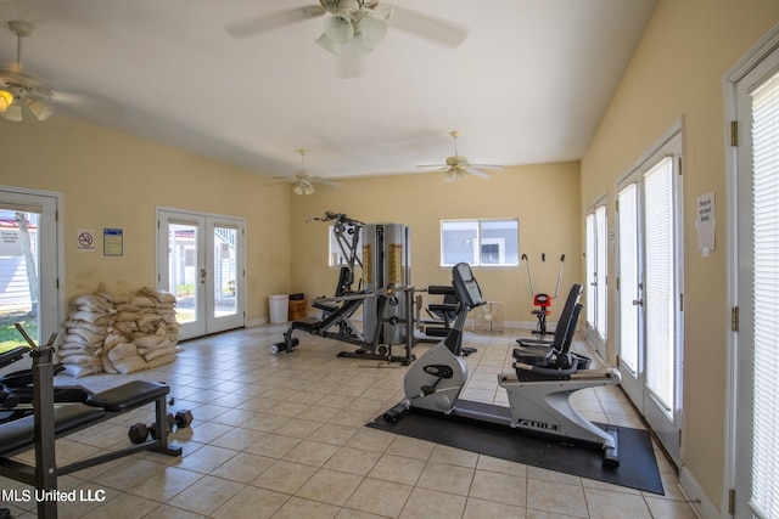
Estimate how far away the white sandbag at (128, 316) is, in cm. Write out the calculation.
Endpoints: (116, 317), (141, 316)
Actual span ≈ 32.4 cm
Span in pixels = √((141 - 116)² + (317 - 316)²) = 25 px
Focal length ≈ 370 px
Distance from the camera = focal length × actual span / span in pixels = 370 × 32.4 / 25 = 479.5 cm
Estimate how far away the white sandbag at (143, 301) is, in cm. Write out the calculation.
Endpoints: (130, 301), (156, 302)
Actual span ≈ 34.2 cm
Span in pixels = √((156 - 130)² + (302 - 301)²) = 26 px
Distance from the camera = focal length × actual span / span in pixels = 370 × 34.2 / 26 = 486.7 cm
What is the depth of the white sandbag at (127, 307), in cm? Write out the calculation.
Endpoints: (115, 307), (139, 307)
Actual span ≈ 31.5 cm
Span in pixels = 139 - 115 = 24 px
Distance from the camera = focal length × actual span / span in pixels = 370 × 31.5 / 24 = 485.6 cm
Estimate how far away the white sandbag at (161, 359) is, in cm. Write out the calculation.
Endpoints: (146, 364), (176, 354)
Actual span ≈ 40.3 cm
Span in pixels = √((176 - 146)² + (364 - 354)²) = 32 px
Distance from the camera = focal length × actual span / span in pixels = 370 × 40.3 / 32 = 466.0 cm
